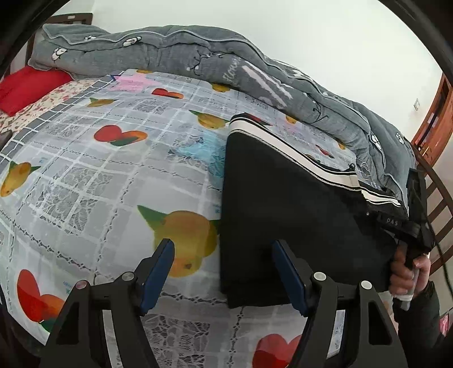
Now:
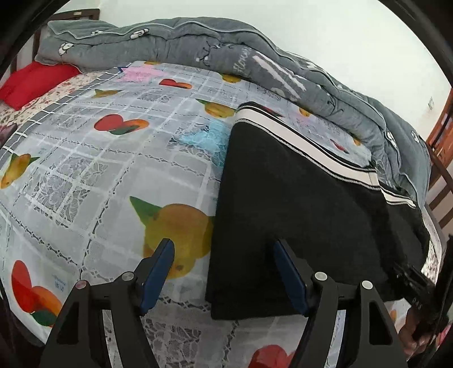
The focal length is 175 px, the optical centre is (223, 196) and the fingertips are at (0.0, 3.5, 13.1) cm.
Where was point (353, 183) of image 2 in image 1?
[337, 187]
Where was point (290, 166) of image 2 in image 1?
[282, 172]
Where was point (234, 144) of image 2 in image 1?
[230, 153]
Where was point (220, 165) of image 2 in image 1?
[216, 174]
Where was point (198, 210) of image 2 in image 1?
[200, 215]
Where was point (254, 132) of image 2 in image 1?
[248, 141]
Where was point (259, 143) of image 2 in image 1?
[254, 151]
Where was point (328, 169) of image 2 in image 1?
[315, 174]
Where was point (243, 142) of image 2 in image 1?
[239, 151]
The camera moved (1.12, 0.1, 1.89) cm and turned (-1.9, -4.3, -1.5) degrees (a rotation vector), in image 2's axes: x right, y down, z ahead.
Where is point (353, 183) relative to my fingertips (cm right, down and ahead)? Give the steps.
Same point in image 1: (337, 187)
Lens distortion: too large to triangulate
Depth by eye ≈ 21.7 cm
Right of the camera ≈ 20.4 cm
Down from the camera ≈ -2.0 cm
Offset = (right, down, depth) - fingertips = (20.4, -2.0, 21.7) - (0.0, 3.5, 13.1) = (20.4, -5.5, 8.6) cm
Is that point where the fingertips would close? no
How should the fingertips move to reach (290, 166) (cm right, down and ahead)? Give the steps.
Same point in image 1: (282, 172)
Lens distortion: small
Without the rotation = (282, 172) rotated by (1.9, 4.3, 1.5) degrees = (298, 167)
Parallax in x = 298 - 290 = 8 px, too small to triangulate
Depth by eye ≈ 17.7 cm
Right of the camera ≈ 7.2 cm
Down from the camera ≈ -3.3 cm
Offset = (right, down, depth) - fingertips = (7.2, -3.3, 17.7) - (0.0, 3.5, 13.1) = (7.2, -6.8, 4.6) cm
Is that point where the fingertips would close? no
